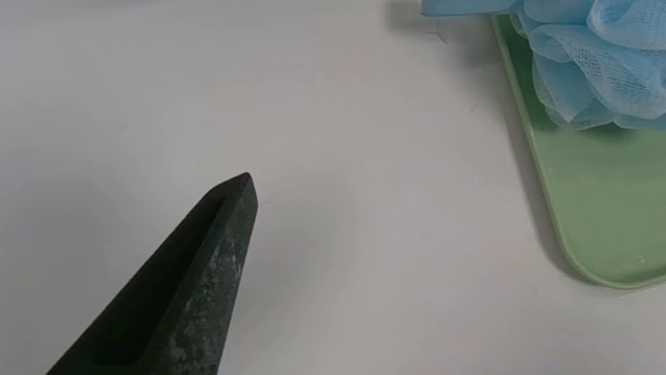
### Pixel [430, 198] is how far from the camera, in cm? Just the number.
29.9

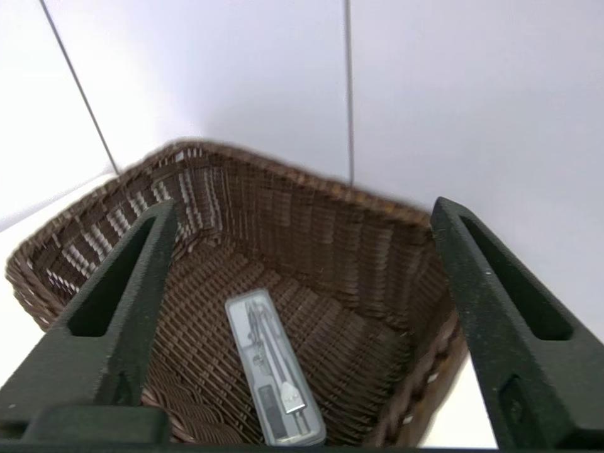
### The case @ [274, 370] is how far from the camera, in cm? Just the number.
27.6

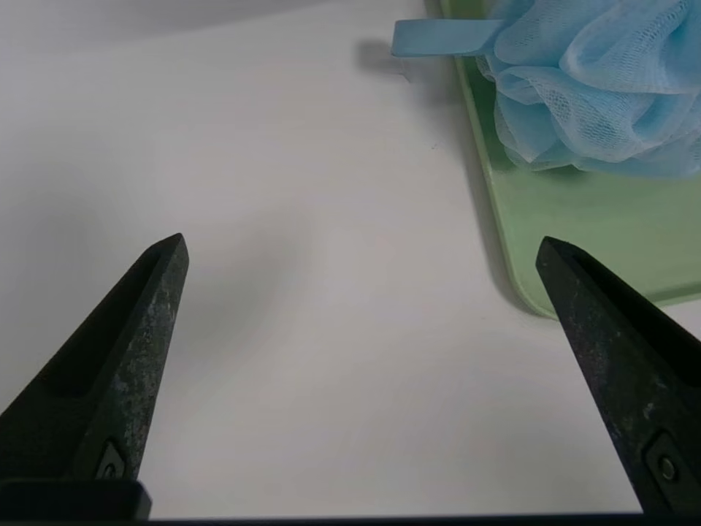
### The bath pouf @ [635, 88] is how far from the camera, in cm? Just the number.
19.3

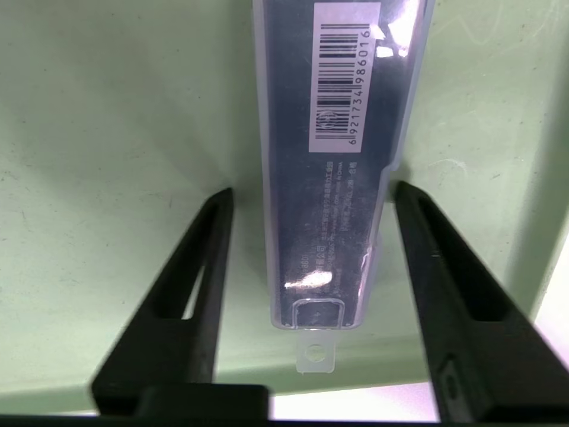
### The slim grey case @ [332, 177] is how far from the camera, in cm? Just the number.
10.4

